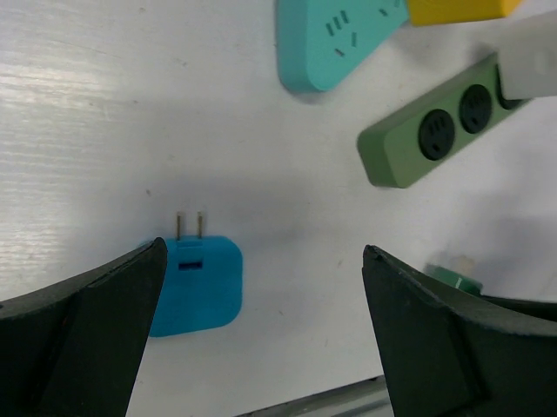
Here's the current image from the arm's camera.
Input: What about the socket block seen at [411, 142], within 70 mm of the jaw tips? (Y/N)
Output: N.
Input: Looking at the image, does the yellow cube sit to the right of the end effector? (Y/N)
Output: Y.
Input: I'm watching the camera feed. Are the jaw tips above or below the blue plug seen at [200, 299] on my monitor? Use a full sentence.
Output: The jaw tips appear above the blue plug seen at [200, 299] in the picture.
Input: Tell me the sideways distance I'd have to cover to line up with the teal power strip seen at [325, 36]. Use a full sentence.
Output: The off-center distance of the teal power strip seen at [325, 36] from the gripper centerline is 32 mm right.
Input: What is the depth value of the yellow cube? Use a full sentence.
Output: The yellow cube appears at a camera distance of 209 mm.
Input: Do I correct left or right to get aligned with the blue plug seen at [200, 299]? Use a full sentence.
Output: To line up with the blue plug seen at [200, 299], the gripper must shift left.
